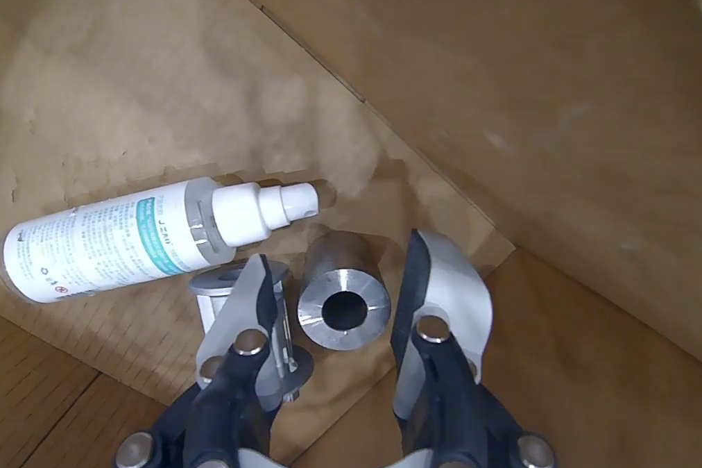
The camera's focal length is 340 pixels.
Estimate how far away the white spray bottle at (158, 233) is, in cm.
14.9
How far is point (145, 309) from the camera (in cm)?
19.3
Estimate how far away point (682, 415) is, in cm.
9.4
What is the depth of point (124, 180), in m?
0.166
